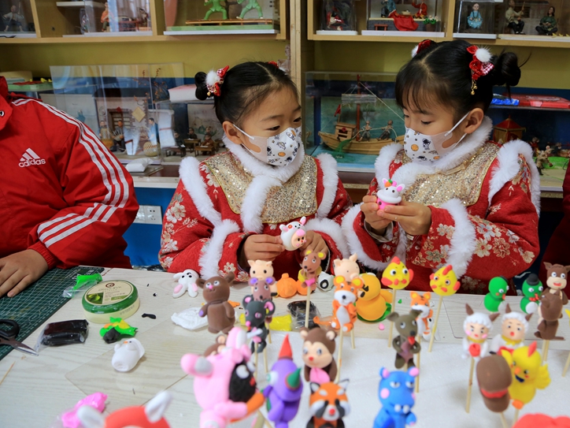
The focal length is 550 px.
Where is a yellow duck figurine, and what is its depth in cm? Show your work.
Pixel: (526, 374)
Edges: (522, 407), (527, 346)
Apparent span = sqrt((527 - 522)^2 + (407 - 346)^2) = 61 px
True span: about 6.9 cm
Distance from the camera = focal length * true span / apparent span = 550 * 6.9 / 61 = 62.2 cm
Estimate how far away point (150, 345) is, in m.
0.789
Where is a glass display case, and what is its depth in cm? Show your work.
Pixel: (120, 104)
Edges: (51, 76), (172, 123)
Apparent span = sqrt((172 - 51)^2 + (123 - 76)^2) = 130 px
True span: about 42.3 cm
Distance from the camera = focal length * true span / apparent span = 550 * 42.3 / 130 = 179.0 cm
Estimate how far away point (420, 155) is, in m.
1.043
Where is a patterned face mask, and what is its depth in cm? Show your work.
Pixel: (276, 147)
Edges: (246, 150), (301, 143)
Apparent span = sqrt((301 - 246)^2 + (150 - 143)^2) = 55 px
True span: about 10.8 cm
Distance from the camera = focal length * true span / apparent span = 550 * 10.8 / 55 = 108.0 cm
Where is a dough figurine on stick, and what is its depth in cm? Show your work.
Pixel: (475, 341)
Edges: (466, 411), (479, 312)
Apparent span = sqrt((479 - 466)^2 + (411 - 312)^2) = 100 px
True span: about 11.5 cm
Distance from the camera = focal length * true span / apparent span = 550 * 11.5 / 100 = 63.2 cm
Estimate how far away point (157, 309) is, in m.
0.874
